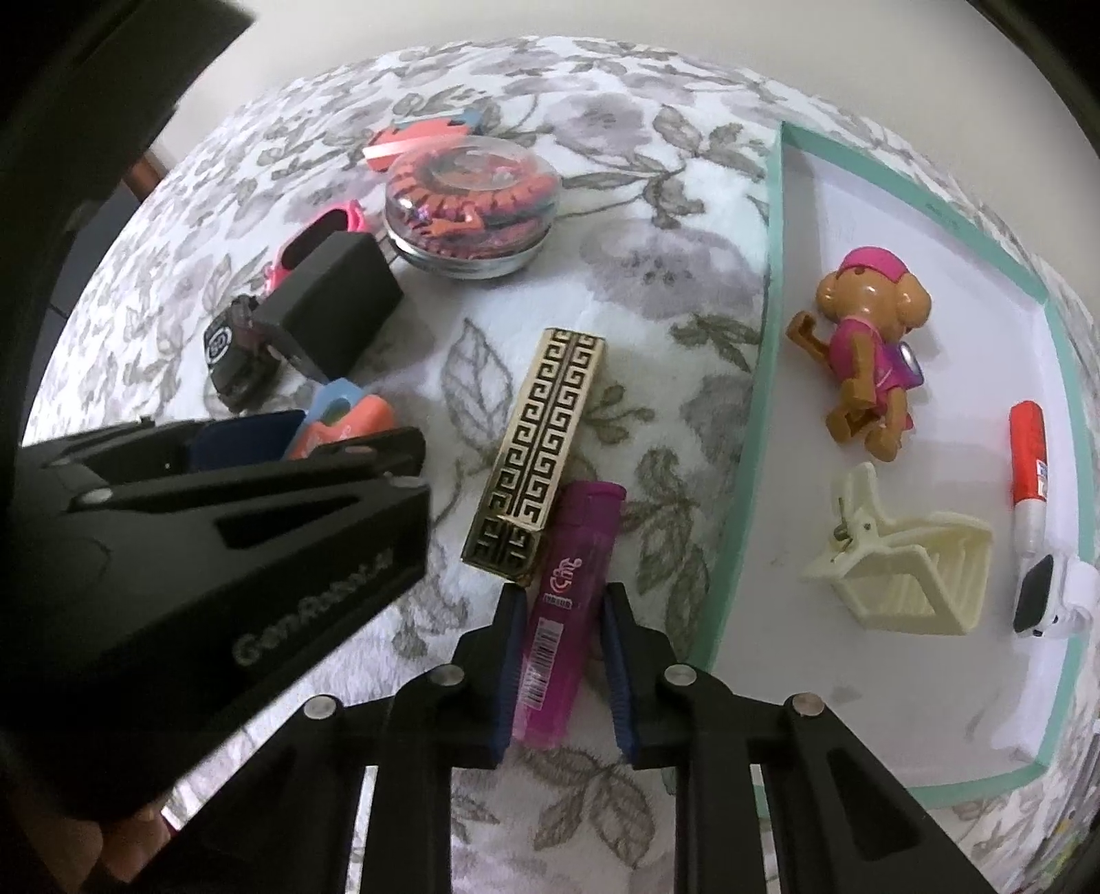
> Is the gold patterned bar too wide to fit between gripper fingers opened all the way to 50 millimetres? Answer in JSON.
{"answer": false}
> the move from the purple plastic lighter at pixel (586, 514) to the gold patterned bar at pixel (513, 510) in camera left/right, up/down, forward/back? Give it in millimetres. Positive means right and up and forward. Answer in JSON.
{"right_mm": -21, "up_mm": 1, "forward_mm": -2}
